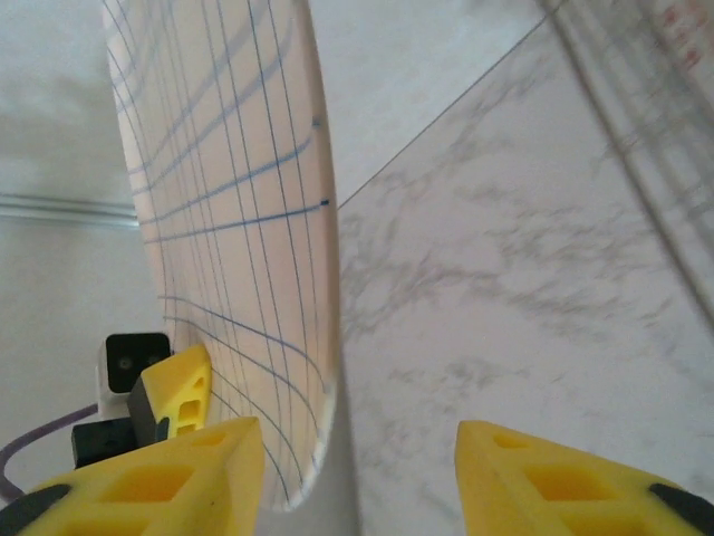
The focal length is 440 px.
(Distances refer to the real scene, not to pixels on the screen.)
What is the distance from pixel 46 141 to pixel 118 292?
0.910 ft

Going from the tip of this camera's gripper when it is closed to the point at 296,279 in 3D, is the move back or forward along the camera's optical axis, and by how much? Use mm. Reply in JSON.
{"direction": "forward", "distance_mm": 23}

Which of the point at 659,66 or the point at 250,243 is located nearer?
the point at 250,243

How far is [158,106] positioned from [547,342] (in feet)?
1.302

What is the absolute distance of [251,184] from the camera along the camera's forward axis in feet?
0.421

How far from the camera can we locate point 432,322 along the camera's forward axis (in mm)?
598

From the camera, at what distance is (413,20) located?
0.433m

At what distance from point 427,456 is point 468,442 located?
22.14 inches

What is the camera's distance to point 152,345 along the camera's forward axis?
296 mm

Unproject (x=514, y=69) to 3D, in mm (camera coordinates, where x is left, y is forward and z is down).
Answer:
(-175, 484, -224)

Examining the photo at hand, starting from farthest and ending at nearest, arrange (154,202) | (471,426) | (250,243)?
(154,202)
(250,243)
(471,426)

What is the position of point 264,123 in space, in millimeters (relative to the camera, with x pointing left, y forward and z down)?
(23, 112, -38)

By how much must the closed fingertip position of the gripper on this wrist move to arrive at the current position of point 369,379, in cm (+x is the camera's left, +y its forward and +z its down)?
(-2.1, 64.4, 14.4)

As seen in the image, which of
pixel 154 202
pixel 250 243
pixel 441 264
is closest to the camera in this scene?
pixel 250 243

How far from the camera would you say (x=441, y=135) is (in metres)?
0.592

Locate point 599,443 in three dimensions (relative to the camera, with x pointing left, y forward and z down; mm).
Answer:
(-216, 387, 153)

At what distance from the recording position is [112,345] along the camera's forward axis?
0.282 metres

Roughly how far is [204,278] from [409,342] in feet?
1.570

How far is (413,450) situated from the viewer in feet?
2.051

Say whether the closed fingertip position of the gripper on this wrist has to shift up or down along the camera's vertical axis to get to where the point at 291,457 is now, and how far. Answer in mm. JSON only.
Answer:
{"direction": "down", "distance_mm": 22}

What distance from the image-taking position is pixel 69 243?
0.723 metres

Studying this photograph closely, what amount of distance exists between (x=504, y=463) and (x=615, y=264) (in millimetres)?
371

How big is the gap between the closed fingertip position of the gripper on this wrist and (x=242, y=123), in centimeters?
9.0

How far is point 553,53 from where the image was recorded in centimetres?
44.0

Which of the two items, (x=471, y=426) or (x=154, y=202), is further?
(x=154, y=202)

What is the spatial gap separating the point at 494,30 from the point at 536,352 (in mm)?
339

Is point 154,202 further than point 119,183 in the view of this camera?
No
